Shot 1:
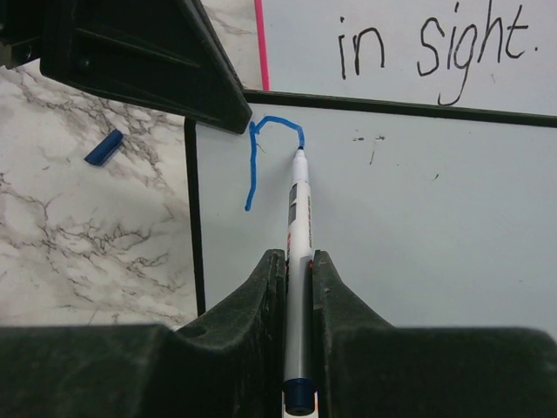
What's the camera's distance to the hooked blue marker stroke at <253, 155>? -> 20.4 cm
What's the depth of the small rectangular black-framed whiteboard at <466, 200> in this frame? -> 21.8 cm
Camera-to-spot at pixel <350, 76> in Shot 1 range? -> 34.6 cm
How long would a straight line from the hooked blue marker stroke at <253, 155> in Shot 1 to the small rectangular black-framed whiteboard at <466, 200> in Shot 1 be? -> 12.9 cm
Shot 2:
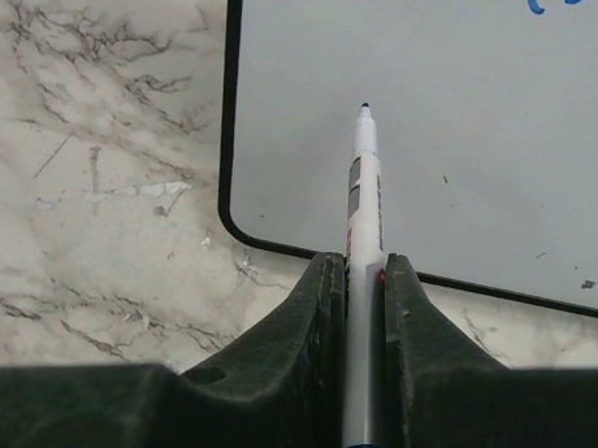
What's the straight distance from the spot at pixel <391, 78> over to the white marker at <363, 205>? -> 8.3 cm
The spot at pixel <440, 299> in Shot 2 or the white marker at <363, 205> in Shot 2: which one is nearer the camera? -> The white marker at <363, 205> in Shot 2
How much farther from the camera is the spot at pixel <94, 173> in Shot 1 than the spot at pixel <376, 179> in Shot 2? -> 20.5 cm
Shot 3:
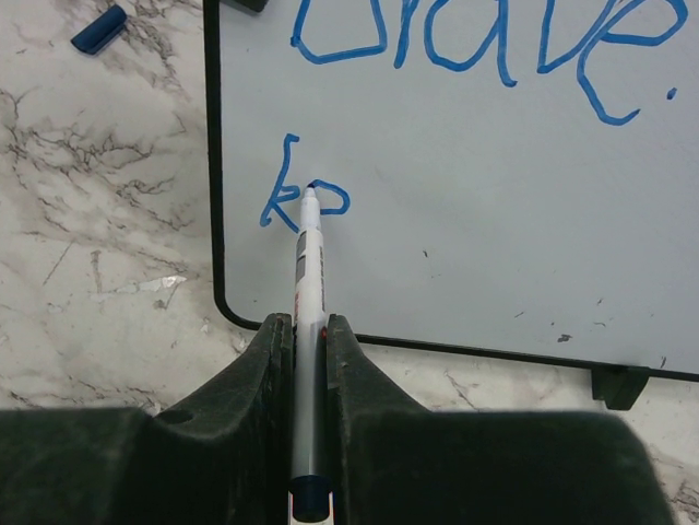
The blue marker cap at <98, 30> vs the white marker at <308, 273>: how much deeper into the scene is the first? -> 15.2 cm
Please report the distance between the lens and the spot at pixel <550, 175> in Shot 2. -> 22.8 cm
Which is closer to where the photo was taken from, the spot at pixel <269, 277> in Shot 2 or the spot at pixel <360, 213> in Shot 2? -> The spot at pixel <360, 213> in Shot 2
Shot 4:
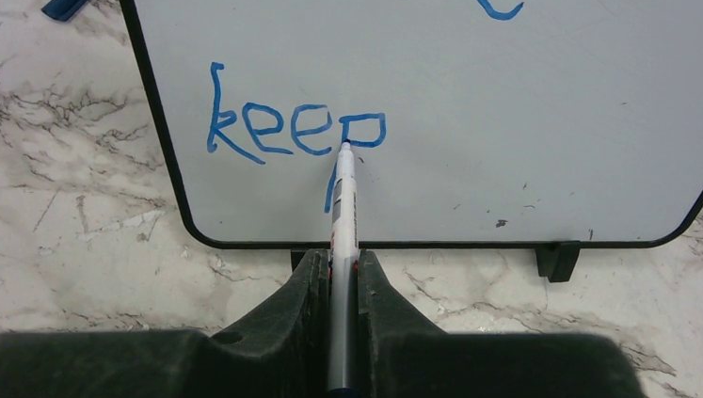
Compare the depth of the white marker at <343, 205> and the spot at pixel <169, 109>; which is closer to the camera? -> The white marker at <343, 205>
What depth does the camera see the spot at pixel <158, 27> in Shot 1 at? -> 16.1 cm
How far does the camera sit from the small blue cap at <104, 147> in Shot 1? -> 37.6 cm
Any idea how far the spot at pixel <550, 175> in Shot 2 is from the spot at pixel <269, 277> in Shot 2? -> 15.1 cm
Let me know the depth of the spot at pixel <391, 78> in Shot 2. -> 21.9 cm
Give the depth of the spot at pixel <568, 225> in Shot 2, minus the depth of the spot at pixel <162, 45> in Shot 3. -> -8.4 cm
